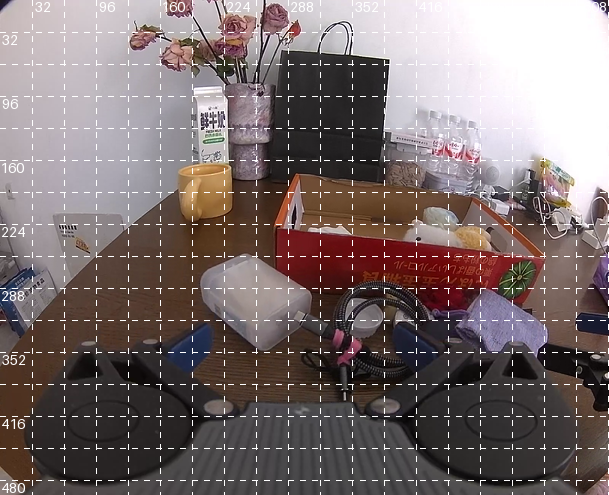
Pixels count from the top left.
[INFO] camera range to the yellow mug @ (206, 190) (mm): 428
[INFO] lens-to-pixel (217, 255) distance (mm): 356
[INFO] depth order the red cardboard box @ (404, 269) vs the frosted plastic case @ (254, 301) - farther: red cardboard box
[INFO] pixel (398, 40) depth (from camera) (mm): 569
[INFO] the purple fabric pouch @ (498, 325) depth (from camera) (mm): 195
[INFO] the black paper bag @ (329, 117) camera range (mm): 593
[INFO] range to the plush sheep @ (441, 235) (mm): 329
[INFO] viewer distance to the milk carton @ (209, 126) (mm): 551
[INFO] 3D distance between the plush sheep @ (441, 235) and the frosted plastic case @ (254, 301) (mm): 247
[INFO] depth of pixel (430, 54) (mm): 577
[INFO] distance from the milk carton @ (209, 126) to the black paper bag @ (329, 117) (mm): 268
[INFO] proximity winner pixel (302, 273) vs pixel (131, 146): pixel (302, 273)
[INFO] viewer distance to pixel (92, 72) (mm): 595
